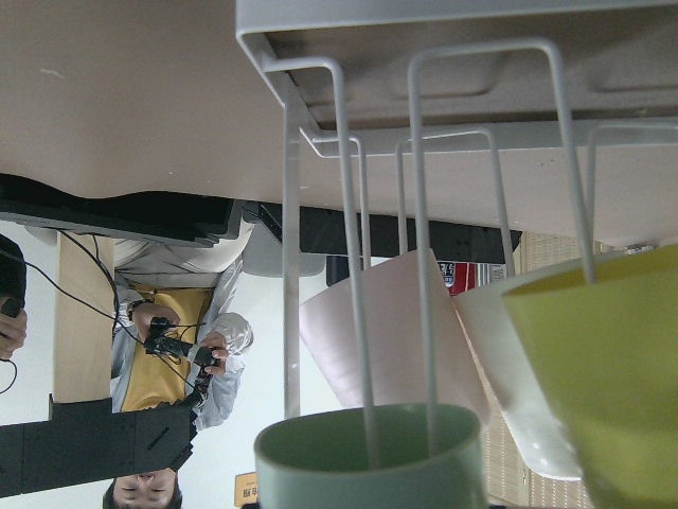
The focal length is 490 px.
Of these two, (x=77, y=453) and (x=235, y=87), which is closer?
(x=235, y=87)

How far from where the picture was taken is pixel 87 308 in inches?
36.63

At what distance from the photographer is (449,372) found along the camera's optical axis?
0.662 feet

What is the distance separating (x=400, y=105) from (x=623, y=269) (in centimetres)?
12.4

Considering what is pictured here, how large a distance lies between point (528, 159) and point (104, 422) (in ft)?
3.026

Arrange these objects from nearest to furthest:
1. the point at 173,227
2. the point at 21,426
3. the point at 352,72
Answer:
the point at 352,72 < the point at 173,227 < the point at 21,426

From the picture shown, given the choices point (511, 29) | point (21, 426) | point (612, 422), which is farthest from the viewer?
point (21, 426)

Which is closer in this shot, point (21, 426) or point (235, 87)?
point (235, 87)

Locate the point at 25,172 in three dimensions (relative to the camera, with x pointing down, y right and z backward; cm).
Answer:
(-6.1, -22.6, -35.4)

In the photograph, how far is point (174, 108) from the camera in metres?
0.232

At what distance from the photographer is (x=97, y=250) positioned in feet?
3.070

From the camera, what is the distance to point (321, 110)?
0.231m

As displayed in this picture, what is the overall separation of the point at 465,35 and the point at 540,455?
161mm

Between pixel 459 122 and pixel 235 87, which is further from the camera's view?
pixel 459 122

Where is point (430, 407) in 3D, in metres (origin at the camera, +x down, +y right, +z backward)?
(0.050, 0.030, -0.163)

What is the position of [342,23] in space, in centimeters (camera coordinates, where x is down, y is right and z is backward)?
(-6.4, 0.1, -13.4)

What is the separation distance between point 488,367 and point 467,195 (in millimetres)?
253

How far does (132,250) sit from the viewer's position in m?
1.435

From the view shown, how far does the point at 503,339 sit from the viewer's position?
7.76 inches

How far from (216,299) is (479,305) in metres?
1.426

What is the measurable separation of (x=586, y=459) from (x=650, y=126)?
16.6cm

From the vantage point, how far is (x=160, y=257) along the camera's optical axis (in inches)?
57.96

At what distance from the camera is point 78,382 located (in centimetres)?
91.9
